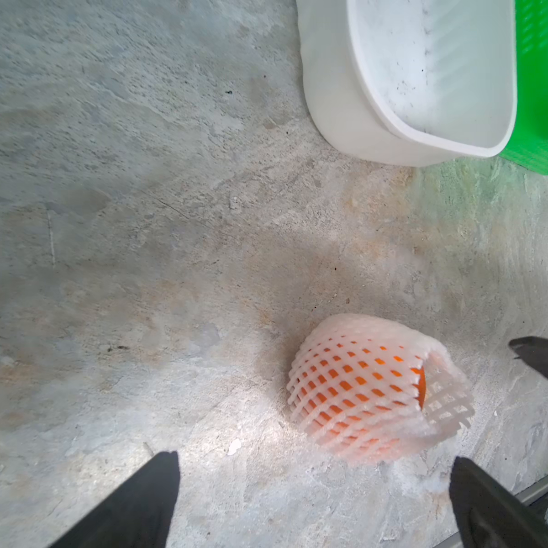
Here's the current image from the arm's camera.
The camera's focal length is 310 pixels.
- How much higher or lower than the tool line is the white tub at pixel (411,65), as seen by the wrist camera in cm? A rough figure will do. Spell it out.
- up thirteen centimetres
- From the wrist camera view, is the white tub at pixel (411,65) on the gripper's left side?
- no
